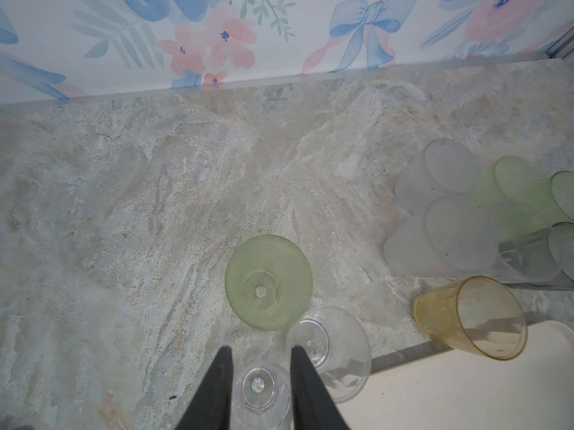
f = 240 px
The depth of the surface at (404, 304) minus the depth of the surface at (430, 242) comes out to 0.07 meters.
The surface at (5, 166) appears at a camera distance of 0.29 meters.
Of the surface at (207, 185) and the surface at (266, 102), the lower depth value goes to the surface at (207, 185).
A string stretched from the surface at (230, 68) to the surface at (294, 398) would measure 0.45 meters.
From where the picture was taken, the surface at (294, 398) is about 0.08 meters away.
